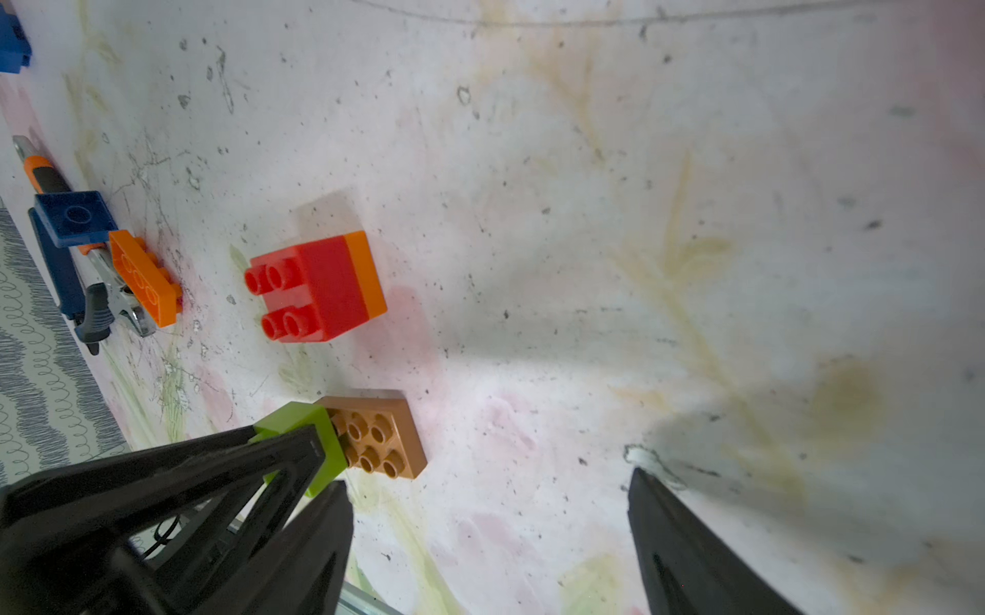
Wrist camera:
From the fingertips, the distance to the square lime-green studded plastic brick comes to one hundred ten millimetres.
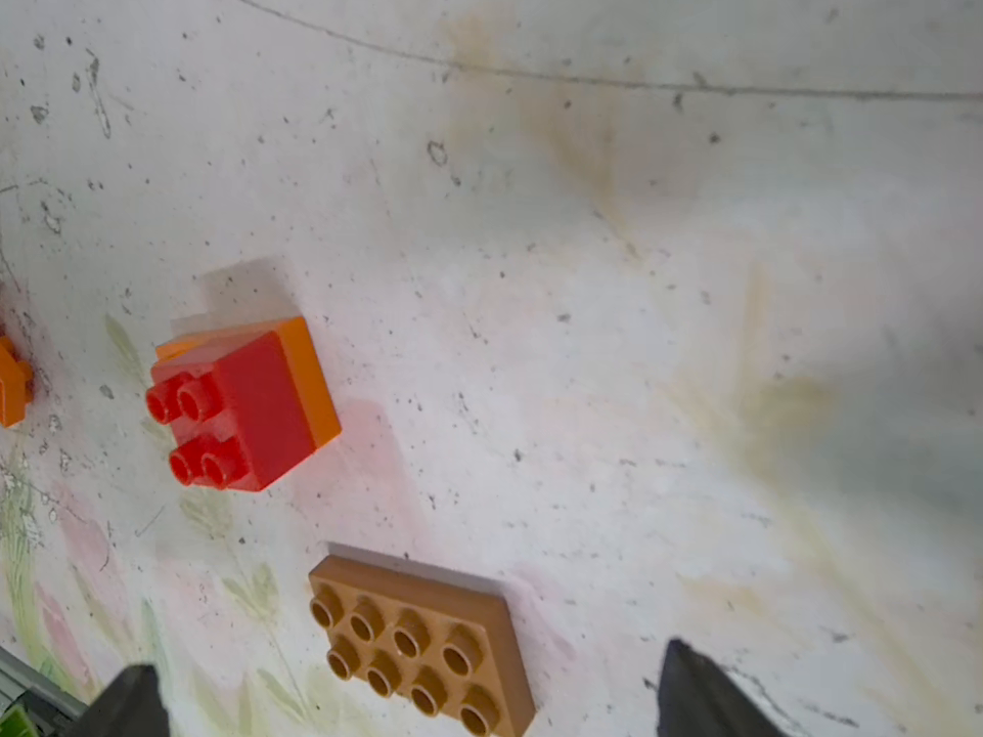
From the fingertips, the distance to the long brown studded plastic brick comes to eighty-one millimetres.
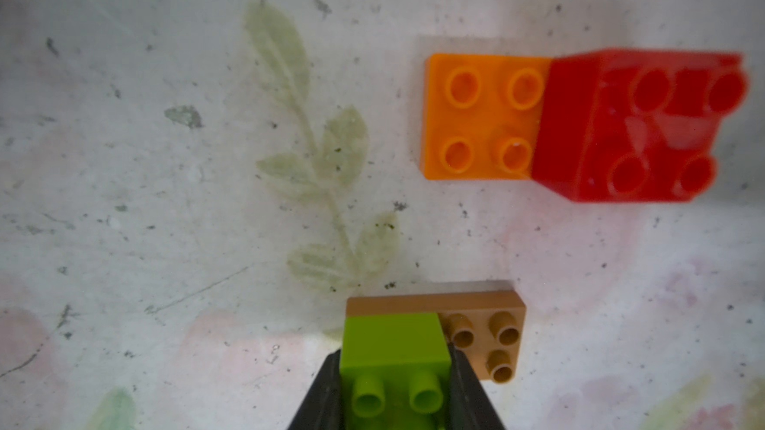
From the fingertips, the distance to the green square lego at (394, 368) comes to sixteen millimetres.
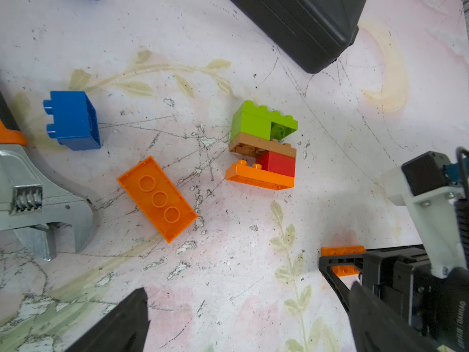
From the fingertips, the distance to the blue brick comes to one hundred fifty-five millimetres.
